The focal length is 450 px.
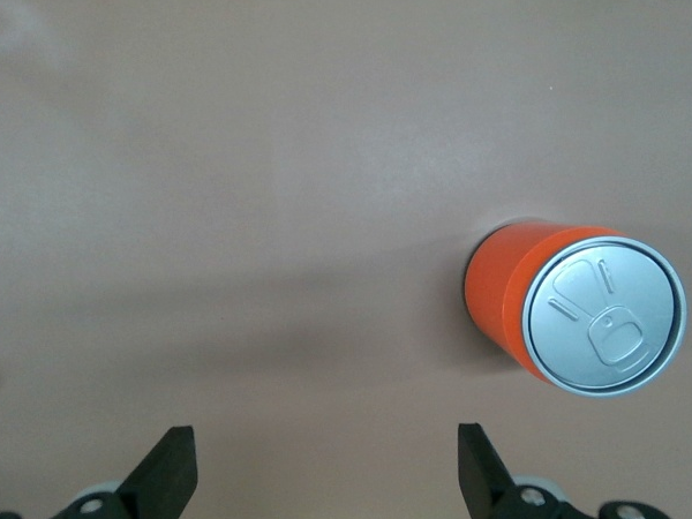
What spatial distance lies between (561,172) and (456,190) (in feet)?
0.490

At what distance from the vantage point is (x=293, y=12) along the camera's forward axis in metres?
0.603

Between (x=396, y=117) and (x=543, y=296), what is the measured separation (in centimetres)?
32.0

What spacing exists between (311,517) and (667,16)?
88.1 cm

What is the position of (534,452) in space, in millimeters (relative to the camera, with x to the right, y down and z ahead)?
(289, 296, 665)

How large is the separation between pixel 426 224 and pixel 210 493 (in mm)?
526

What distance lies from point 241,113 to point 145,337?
1.154 feet

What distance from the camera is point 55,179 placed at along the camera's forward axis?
0.636m

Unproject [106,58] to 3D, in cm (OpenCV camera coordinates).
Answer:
(-32.6, -27.4, 61.6)

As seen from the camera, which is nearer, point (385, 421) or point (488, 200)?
point (488, 200)

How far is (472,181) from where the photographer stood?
0.622 m

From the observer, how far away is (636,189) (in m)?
0.617

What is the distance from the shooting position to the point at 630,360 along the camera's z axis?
17.39 inches

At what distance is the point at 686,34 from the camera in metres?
0.592

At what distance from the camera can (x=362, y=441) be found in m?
0.670

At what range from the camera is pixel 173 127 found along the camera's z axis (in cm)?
62.4

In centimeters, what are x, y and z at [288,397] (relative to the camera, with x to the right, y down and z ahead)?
(-8.5, 20.6, 66.4)

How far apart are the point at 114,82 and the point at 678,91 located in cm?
77.4

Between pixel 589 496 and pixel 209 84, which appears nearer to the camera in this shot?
pixel 209 84

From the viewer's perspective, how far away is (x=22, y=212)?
25.29 inches

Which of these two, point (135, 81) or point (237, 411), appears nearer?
point (135, 81)
